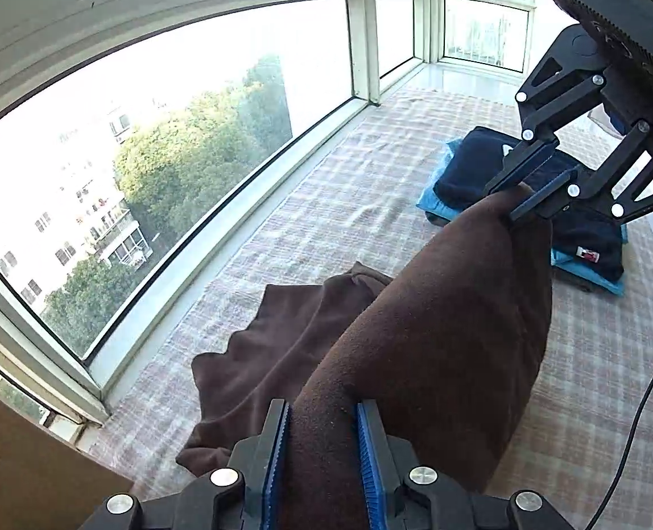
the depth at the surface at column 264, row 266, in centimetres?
43.3
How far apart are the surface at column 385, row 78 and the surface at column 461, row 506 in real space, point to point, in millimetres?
1140
